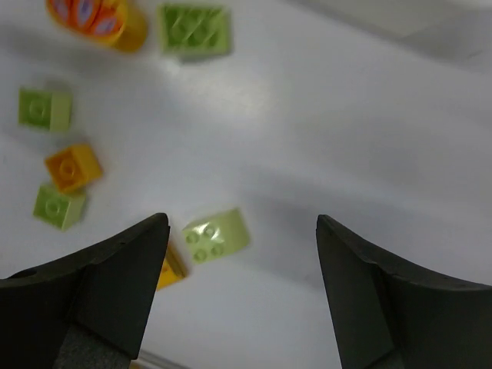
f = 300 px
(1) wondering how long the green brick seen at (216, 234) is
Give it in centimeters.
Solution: 5.2 cm
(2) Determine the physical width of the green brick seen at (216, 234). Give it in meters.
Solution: 0.037 m
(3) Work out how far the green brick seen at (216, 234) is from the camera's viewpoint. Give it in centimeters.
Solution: 25.2 cm
